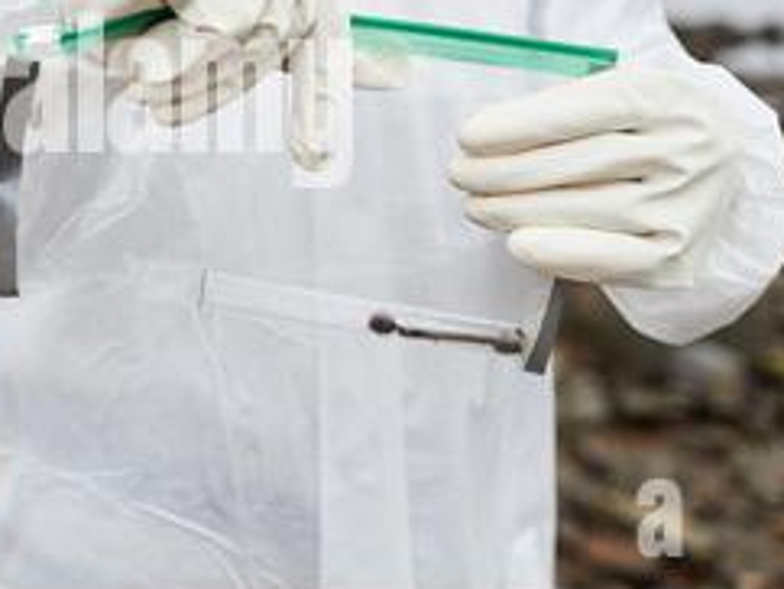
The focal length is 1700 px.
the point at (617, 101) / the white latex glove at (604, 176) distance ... 43 millimeters
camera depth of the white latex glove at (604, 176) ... 939 millimeters
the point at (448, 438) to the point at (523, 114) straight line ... 227 millimeters
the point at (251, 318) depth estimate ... 1011 millimeters
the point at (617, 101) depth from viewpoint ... 928 millimeters
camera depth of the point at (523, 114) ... 927 millimeters
